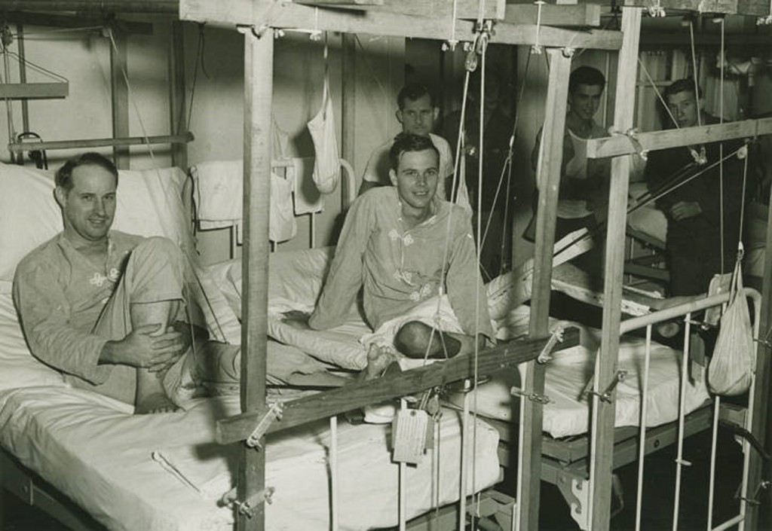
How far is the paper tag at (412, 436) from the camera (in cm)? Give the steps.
Endpoints: (412, 408), (407, 464)
Physical size ≈ 14.4 cm
Size in pixels = √((412 − 407)² + (464 − 408)²) = 56 px
Focal length ≈ 910 px
Distance = focal length × physical size ÷ size in pixels = 910 × 14.4 ÷ 56 = 234.0 cm
